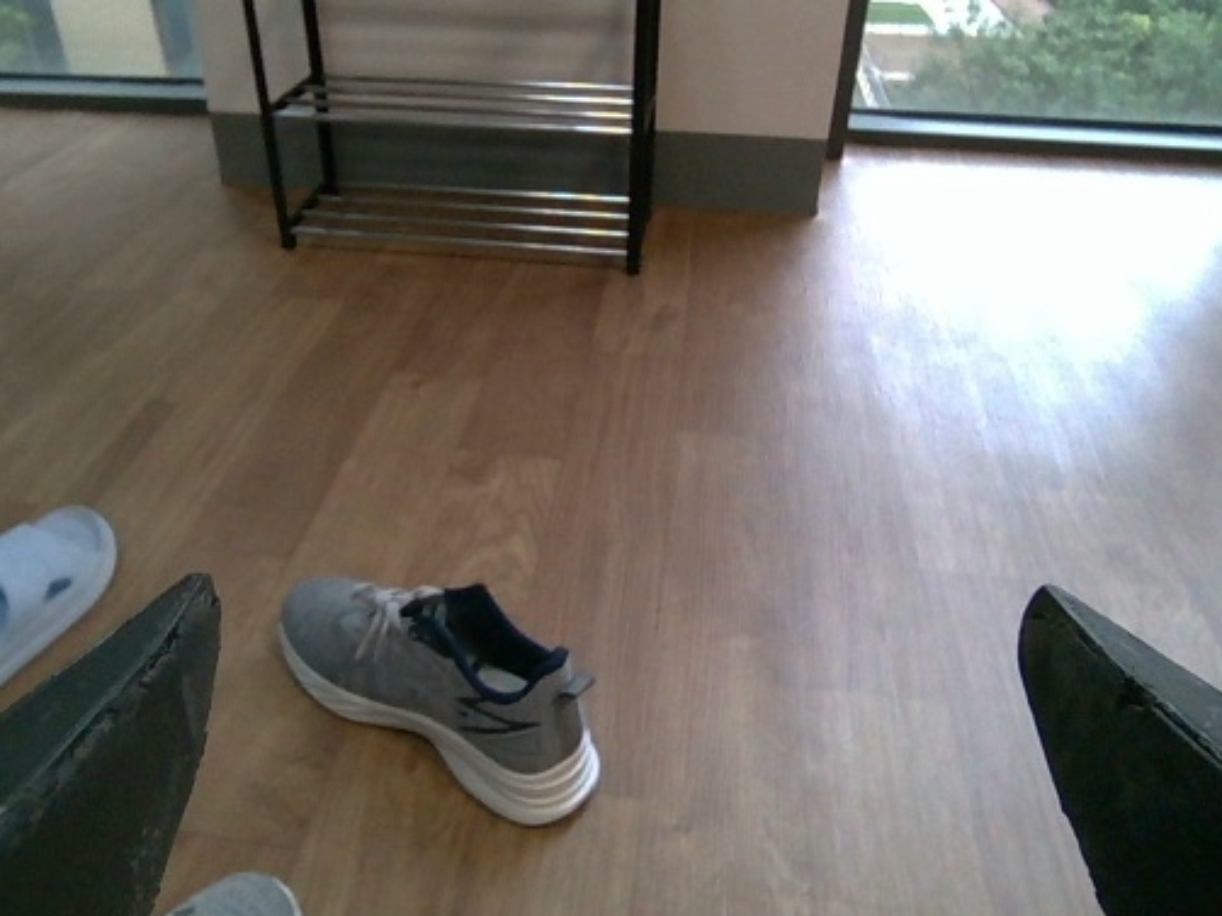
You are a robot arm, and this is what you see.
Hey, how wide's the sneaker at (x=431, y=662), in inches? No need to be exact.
Just about 4 in.

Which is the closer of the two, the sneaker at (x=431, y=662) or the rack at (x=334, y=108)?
The sneaker is closest.

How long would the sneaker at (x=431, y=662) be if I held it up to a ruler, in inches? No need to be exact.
Probably 10 in.

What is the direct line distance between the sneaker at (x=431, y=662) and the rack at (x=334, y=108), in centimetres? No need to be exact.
104 cm

